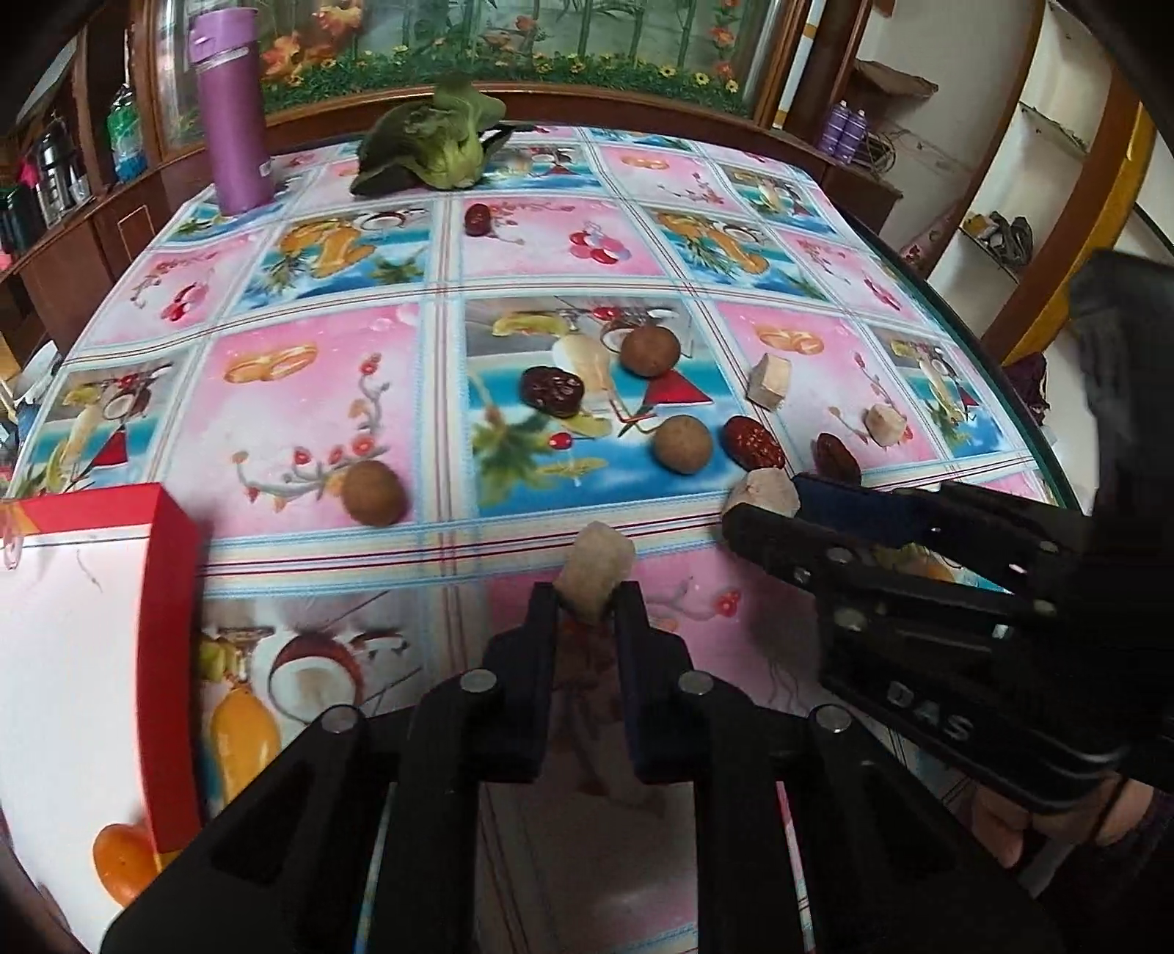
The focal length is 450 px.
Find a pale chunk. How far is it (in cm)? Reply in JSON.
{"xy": [596, 569], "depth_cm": 11.0}
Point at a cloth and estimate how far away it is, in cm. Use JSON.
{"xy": [309, 397], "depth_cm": 16.8}
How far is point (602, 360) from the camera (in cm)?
20.3
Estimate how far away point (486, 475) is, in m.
0.161
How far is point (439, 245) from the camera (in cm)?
24.5
